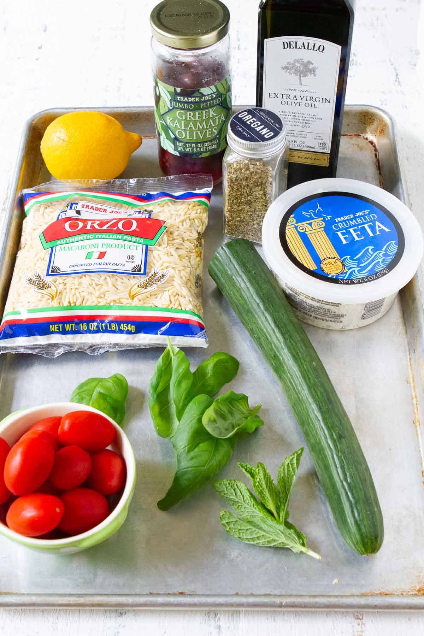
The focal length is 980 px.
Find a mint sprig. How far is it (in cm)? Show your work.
Pixel: (263, 511)
Edges: (248, 464), (278, 546)
Size in pixels = √((278 - 248)² + (546 - 464)²) = 87 px
True size ≈ 5.7 cm
Distance from the camera = focal length × true size / size in pixels = 980 × 5.7 / 87 = 64.2 cm
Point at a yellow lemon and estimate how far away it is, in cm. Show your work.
Pixel: (88, 146)
Edges: (41, 146), (140, 143)
Size in pixels = √((140 - 41)² + (146 - 143)²) = 99 px
True size ≈ 8.1 cm
Distance from the camera = focal length × true size / size in pixels = 980 × 8.1 / 99 = 80.2 cm
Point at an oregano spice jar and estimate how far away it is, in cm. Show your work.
Pixel: (253, 170)
Edges: (243, 238), (262, 108)
Size in pixels = √((262 - 243)² + (238 - 108)²) = 131 px
True size ≈ 10.0 cm
Distance from the camera = focal length × true size / size in pixels = 980 × 10.0 / 131 = 74.8 cm
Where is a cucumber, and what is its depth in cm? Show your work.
Pixel: (302, 391)
Edges: (231, 241), (379, 549)
Size in pixels = √((379 - 231)² + (549 - 241)²) = 342 px
True size ≈ 23.5 cm
Distance from the camera = focal length × true size / size in pixels = 980 × 23.5 / 342 = 67.3 cm
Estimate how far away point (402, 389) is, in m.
0.714
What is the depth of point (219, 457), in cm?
65.5
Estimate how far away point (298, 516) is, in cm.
65.4
